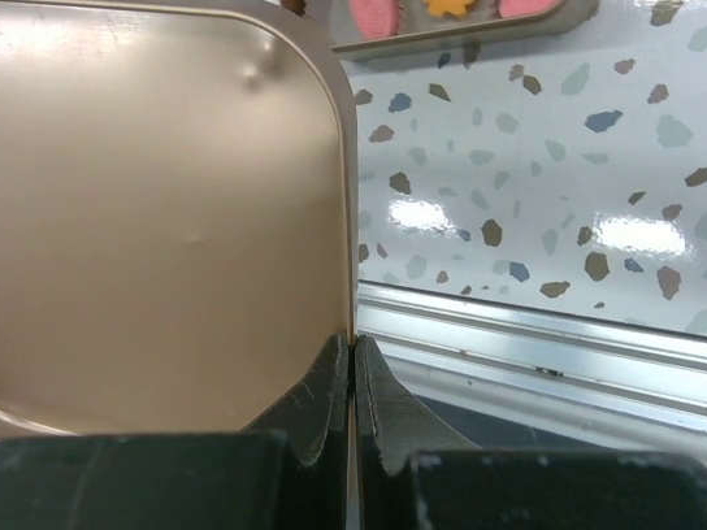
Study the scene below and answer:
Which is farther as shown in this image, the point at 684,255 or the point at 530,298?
the point at 530,298

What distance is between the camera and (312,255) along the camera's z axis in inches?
5.34

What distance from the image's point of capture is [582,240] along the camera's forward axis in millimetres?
323

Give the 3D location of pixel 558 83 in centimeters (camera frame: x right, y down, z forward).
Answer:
(12.3, -10.9, 31.0)

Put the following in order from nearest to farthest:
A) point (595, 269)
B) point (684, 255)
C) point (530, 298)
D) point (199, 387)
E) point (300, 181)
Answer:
point (300, 181)
point (199, 387)
point (684, 255)
point (595, 269)
point (530, 298)

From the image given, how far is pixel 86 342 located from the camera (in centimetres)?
18.5

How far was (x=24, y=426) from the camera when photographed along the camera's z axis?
0.227 meters

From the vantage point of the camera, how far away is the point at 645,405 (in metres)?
0.323

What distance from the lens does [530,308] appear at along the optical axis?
0.355 meters

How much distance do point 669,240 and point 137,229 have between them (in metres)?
0.289

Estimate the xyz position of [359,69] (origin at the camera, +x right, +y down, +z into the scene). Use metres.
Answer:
(0.004, -0.143, 0.380)

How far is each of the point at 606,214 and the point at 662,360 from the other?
9.8 cm

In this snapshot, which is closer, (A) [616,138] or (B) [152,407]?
(B) [152,407]

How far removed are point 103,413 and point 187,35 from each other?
16.1 cm

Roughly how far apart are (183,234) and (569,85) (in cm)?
25.9

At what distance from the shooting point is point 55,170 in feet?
0.473

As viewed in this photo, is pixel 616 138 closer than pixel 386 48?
Yes

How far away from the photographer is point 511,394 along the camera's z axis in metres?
0.370

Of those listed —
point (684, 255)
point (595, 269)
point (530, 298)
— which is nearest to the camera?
point (684, 255)

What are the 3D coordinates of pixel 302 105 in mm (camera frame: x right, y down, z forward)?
(-11, -35, 116)

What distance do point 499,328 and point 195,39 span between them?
30.4 centimetres

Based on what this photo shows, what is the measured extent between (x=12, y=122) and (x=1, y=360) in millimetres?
115

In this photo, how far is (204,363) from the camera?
0.173m
